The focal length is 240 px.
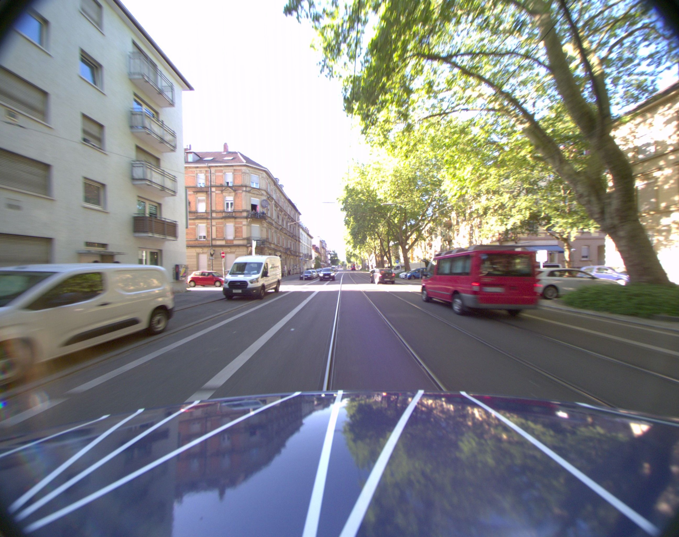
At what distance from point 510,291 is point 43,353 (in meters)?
9.20

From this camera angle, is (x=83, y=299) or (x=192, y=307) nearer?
(x=83, y=299)

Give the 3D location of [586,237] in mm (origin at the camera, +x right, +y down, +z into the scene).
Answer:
(31606, -4346, 30638)

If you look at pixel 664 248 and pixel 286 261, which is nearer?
pixel 664 248

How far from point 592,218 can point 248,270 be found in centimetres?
1604

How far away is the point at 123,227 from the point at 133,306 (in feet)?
30.8

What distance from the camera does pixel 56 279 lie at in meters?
4.16

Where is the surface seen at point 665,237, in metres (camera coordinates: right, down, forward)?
(21.33, -2.20, 15.66)

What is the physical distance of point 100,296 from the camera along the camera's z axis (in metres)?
4.69

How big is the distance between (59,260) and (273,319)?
8.81 metres

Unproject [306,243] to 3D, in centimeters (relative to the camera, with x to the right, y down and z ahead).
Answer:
(-1002, -823, 7011)

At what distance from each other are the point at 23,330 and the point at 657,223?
95.6ft

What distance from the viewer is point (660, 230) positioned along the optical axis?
1591cm

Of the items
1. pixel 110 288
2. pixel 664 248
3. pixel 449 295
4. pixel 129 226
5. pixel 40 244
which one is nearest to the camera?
pixel 110 288

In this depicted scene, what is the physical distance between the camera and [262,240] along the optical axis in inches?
1283

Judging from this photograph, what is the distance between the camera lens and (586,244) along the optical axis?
30.7 m

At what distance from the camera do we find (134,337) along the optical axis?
541cm

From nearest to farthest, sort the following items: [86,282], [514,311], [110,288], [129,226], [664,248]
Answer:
[86,282], [110,288], [514,311], [129,226], [664,248]

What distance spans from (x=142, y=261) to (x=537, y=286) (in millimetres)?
17762

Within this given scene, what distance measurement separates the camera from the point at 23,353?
352cm

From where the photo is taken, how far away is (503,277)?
235 inches

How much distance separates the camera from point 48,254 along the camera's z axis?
29.3 ft

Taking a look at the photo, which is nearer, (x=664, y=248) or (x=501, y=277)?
(x=501, y=277)
